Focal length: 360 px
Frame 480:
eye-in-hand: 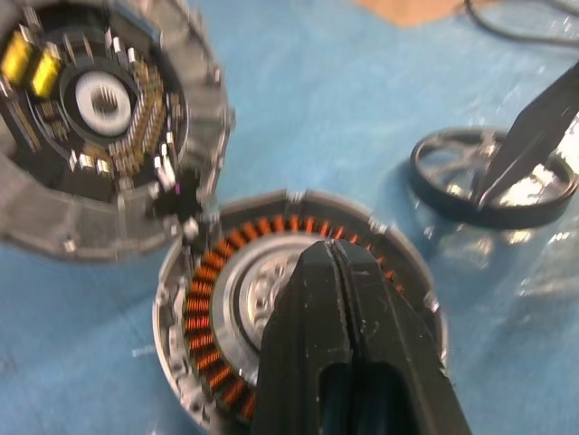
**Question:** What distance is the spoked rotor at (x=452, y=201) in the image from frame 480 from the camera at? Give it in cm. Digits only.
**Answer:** 17.4

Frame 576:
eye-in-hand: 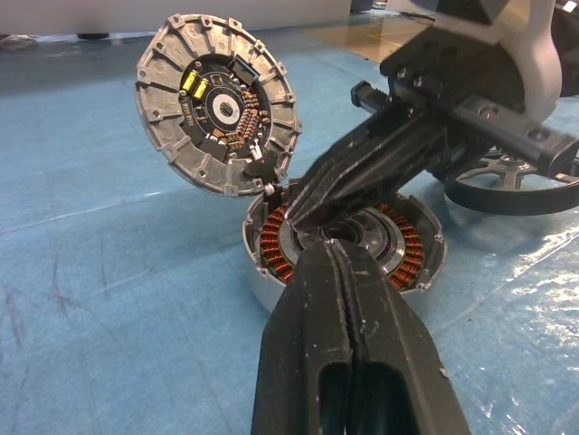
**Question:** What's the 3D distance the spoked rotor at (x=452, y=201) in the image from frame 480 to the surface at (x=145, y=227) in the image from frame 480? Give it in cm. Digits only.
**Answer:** 14.1

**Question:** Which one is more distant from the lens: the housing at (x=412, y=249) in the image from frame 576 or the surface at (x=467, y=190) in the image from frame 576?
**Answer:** surface at (x=467, y=190) in the image from frame 576

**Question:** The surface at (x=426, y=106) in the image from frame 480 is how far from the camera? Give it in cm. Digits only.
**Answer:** 27.3

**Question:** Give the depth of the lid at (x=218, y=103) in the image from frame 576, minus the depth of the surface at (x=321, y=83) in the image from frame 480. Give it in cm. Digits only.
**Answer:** -8.9

